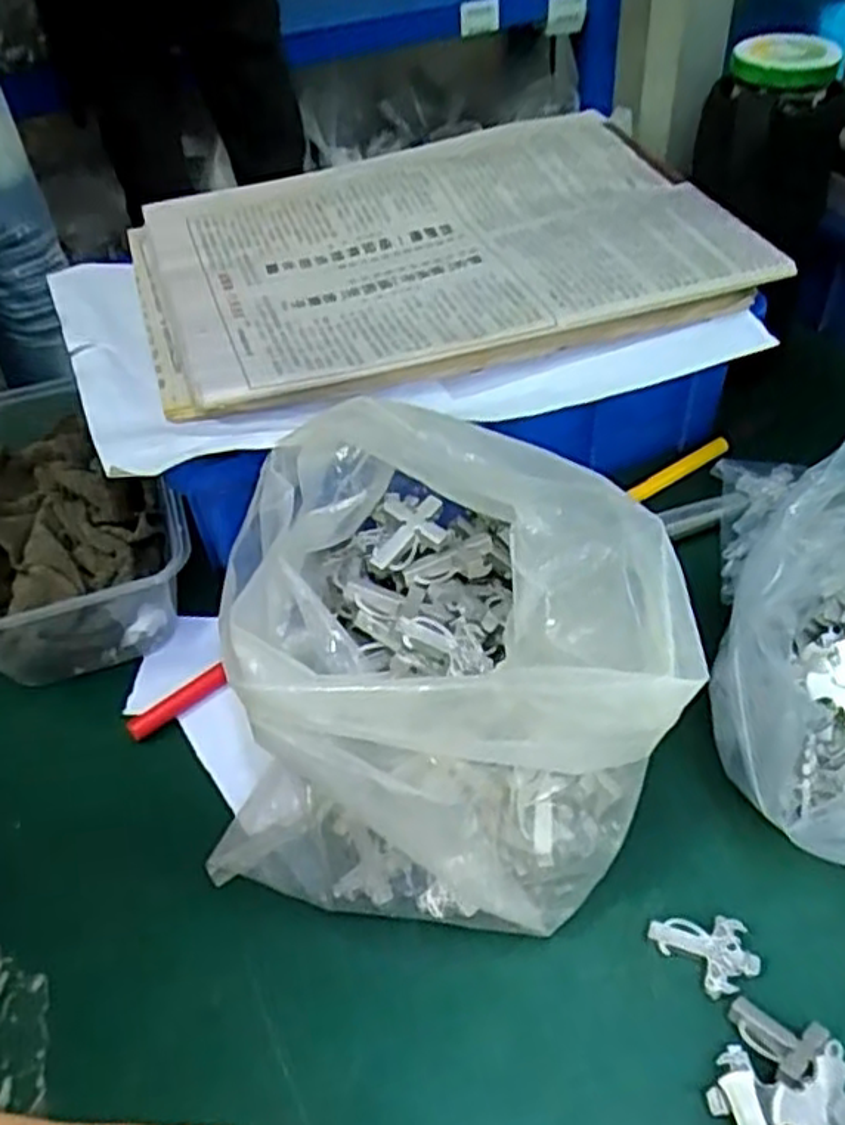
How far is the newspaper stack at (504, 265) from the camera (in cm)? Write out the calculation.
Opposite edges: (160, 394), (793, 261)
Physical span: about 31.1 cm
Span in pixels = sqrt((793 - 160)^2 + (394 - 261)^2) = 647 px
Focal length: about 880 px
Distance from the camera = focal length * physical span / span in pixels = 880 * 31.1 / 647 = 42.3 cm
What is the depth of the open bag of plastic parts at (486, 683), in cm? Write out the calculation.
Opposite edges: (456, 419), (456, 926)
Physical span: about 17.0 cm
Span in pixels = 926 - 419 = 507 px
Distance from the camera = focal length * physical span / span in pixels = 880 * 17.0 / 507 = 29.5 cm
